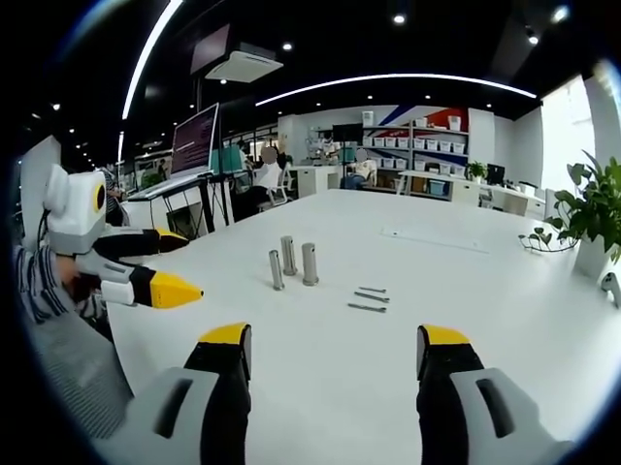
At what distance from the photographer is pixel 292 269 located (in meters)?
0.34

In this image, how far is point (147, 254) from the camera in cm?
18.1

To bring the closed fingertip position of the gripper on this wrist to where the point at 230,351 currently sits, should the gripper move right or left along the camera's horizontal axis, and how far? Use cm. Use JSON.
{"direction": "left", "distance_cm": 6.1}

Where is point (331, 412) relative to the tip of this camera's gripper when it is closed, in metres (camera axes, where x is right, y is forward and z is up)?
(0.003, 0.002, -0.089)

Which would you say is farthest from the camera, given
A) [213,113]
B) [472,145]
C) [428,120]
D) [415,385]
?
[428,120]

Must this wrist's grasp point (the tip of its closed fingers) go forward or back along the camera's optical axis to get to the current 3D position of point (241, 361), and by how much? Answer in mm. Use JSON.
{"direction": "back", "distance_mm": 27}

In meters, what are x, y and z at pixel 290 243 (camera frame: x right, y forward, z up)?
(-0.052, 0.326, -0.011)

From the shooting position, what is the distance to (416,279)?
1.029ft

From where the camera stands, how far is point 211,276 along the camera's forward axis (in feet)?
1.09

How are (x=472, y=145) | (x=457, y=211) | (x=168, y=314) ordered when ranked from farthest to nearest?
(x=472, y=145), (x=457, y=211), (x=168, y=314)

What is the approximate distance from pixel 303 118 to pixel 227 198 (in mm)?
5055

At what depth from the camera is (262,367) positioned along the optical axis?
172mm

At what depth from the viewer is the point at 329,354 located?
19.2cm

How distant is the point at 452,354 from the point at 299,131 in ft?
21.61

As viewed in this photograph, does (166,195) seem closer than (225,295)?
No

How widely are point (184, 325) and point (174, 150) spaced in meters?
0.81

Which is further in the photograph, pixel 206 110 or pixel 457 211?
pixel 457 211

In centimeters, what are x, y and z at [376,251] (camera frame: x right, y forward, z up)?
(11.2, 41.7, -3.0)

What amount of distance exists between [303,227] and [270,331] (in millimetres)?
378

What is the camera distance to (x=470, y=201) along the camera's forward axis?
2.21 m

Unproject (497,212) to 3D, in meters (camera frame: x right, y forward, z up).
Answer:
(0.861, 0.739, 0.119)

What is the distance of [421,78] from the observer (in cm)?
335.2

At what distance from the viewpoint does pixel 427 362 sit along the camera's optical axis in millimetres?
91

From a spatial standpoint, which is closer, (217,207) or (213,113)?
(213,113)

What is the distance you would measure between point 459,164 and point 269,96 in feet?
16.24

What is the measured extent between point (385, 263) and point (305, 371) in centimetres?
25.2

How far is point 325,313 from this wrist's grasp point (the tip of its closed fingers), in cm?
13.3
